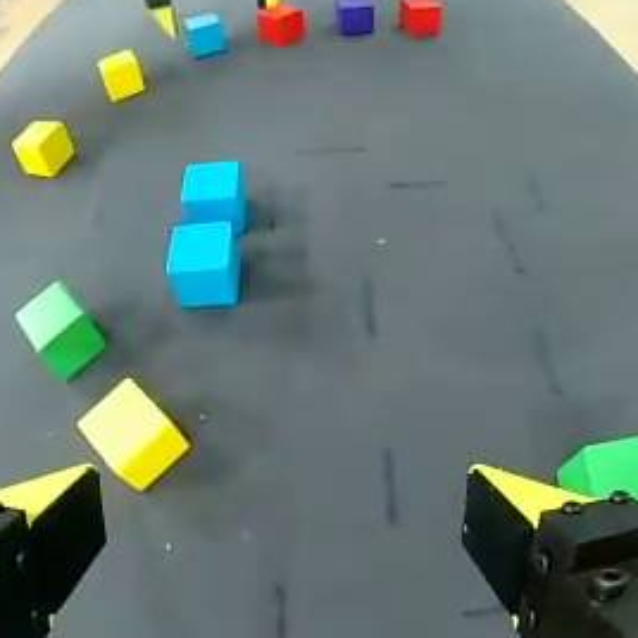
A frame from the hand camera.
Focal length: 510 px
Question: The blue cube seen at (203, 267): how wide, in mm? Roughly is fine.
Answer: 34 millimeters

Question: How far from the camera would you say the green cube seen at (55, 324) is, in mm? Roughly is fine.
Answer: 215 millimeters

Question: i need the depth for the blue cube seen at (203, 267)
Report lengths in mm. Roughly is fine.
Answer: 229 millimeters

